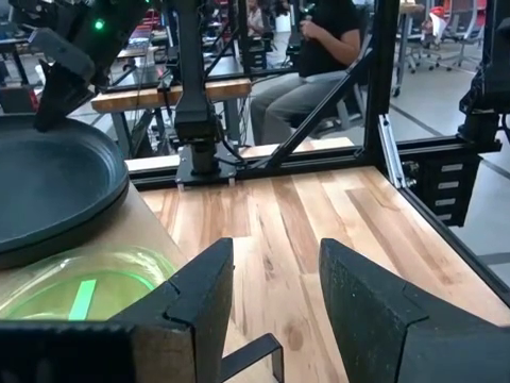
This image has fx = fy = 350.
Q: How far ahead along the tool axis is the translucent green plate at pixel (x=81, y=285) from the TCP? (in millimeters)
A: 145 mm
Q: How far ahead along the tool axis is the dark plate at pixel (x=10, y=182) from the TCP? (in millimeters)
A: 245 mm
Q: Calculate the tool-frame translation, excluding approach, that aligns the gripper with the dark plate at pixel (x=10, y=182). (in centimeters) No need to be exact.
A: left by 26 cm, then down by 5 cm
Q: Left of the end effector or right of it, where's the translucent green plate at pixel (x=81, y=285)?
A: left
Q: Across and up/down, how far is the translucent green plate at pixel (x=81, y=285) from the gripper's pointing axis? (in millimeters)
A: left by 151 mm, then down by 112 mm
